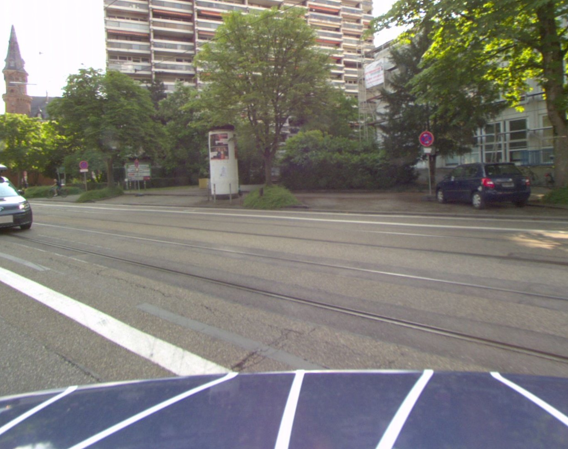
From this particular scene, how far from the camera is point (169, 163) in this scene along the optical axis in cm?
4330

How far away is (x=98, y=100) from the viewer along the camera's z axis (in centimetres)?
3301

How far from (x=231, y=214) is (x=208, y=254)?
25.3 ft

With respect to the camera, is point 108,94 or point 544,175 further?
point 108,94

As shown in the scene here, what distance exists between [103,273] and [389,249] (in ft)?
18.4

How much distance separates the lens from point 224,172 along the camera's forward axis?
69.5 feet

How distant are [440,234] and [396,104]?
1048cm

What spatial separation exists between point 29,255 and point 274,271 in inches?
229

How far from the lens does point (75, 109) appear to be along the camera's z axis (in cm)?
2832

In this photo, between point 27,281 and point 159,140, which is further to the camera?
point 159,140

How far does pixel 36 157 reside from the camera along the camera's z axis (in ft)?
164

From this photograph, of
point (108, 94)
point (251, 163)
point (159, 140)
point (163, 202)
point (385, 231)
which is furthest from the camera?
point (159, 140)

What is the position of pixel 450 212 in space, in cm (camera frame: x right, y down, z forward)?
(601, -47, 1341)

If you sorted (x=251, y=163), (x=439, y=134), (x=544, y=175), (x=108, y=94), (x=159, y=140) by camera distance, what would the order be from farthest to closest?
1. (x=159, y=140)
2. (x=108, y=94)
3. (x=251, y=163)
4. (x=544, y=175)
5. (x=439, y=134)

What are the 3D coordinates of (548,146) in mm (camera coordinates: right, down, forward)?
(14990, -4381, 20395)

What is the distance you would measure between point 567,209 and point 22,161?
6060 cm

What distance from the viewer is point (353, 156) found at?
23855mm

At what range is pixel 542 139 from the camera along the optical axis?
66.9 feet

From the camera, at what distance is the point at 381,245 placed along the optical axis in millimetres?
8790

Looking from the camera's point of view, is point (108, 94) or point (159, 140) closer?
point (108, 94)

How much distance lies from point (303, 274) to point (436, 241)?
3.90m

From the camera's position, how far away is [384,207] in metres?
17.0

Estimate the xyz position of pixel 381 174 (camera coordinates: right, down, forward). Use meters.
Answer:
(5.27, -2.71, 20.09)
